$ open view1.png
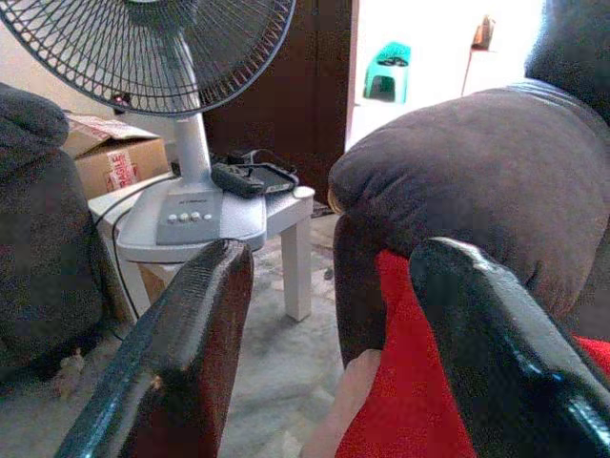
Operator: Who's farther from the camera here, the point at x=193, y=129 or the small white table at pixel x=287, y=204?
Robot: small white table at pixel x=287, y=204
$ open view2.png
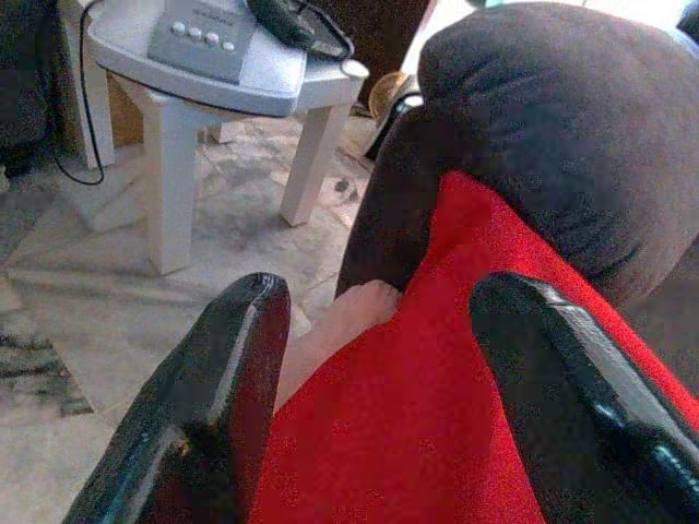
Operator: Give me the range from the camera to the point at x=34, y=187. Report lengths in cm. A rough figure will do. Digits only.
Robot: 80
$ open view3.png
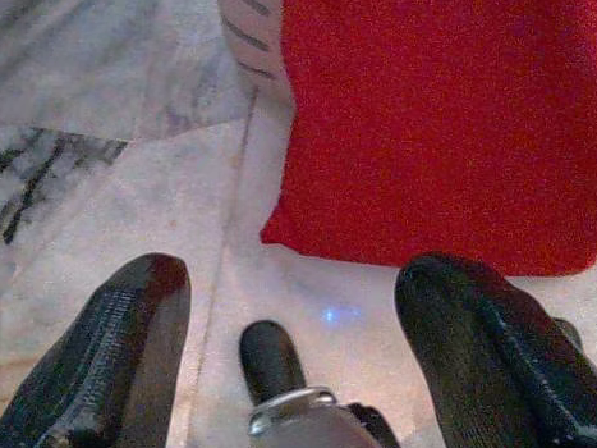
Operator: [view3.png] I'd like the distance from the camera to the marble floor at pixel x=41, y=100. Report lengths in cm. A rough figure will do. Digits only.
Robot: 67
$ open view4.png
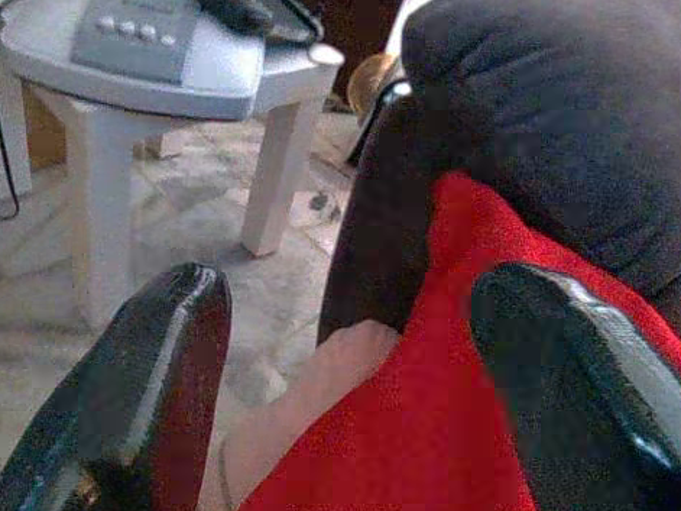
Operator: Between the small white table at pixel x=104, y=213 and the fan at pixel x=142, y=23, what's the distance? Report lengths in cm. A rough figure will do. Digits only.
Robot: 21
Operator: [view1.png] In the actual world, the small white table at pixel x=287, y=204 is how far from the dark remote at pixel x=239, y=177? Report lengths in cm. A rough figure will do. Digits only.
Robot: 13
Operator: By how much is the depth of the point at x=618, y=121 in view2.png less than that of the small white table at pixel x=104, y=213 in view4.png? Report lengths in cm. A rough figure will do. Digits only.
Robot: 32
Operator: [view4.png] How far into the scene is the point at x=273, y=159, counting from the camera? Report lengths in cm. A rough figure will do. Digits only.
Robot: 83
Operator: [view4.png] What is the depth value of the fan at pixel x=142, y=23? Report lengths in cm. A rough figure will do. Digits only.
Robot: 55
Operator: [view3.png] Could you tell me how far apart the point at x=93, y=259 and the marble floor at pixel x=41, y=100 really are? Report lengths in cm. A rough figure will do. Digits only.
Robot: 23
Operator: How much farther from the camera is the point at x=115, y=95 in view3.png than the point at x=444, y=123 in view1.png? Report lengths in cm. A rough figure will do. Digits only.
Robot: 23
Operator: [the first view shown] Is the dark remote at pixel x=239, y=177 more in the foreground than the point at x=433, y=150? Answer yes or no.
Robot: No.
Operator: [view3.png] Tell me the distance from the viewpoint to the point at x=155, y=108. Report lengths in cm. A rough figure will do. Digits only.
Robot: 67
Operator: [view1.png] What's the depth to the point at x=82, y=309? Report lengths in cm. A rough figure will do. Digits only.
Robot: 82
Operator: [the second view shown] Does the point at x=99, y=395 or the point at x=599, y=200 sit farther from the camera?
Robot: point at x=99, y=395
